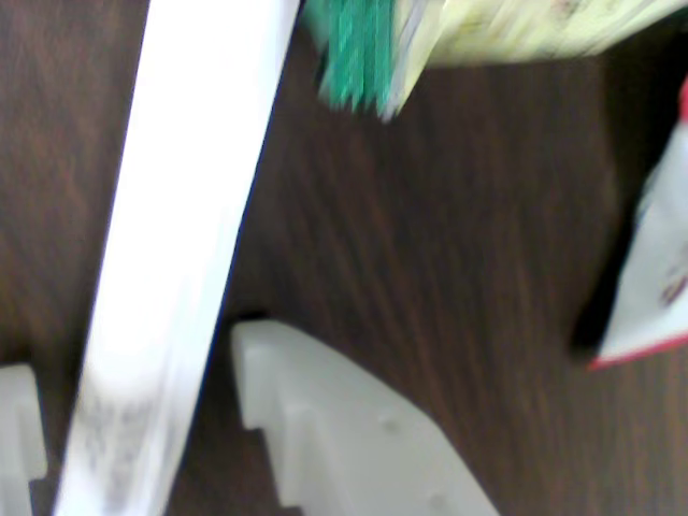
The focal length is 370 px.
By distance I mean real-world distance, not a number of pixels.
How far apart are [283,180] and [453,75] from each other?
0.198ft

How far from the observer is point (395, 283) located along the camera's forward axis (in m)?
0.13

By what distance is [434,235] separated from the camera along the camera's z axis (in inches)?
4.94

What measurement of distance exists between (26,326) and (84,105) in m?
0.06

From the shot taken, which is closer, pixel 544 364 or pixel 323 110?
pixel 323 110

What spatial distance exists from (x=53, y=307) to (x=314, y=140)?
86mm

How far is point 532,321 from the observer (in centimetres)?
14.7

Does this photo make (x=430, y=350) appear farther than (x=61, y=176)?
Yes

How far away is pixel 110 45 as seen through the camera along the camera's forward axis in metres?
0.09

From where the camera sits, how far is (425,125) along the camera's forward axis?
114 mm

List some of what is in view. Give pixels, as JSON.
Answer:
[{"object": "straw", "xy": [177, 259]}]

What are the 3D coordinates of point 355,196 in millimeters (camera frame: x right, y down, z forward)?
(13, -27, 115)

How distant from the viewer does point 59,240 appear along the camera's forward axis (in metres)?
0.10

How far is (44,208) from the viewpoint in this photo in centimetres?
9.5

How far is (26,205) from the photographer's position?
0.308ft

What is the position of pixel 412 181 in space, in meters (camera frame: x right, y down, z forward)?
(0.031, -0.032, 0.118)

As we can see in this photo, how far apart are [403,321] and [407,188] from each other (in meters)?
0.05
